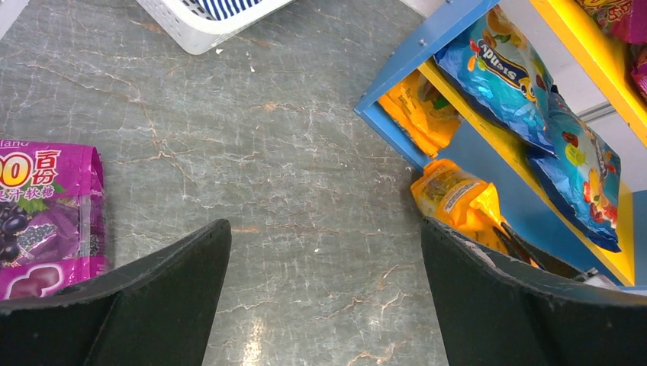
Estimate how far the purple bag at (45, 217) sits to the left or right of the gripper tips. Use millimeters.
left 216 mm

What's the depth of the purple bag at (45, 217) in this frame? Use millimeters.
252 mm

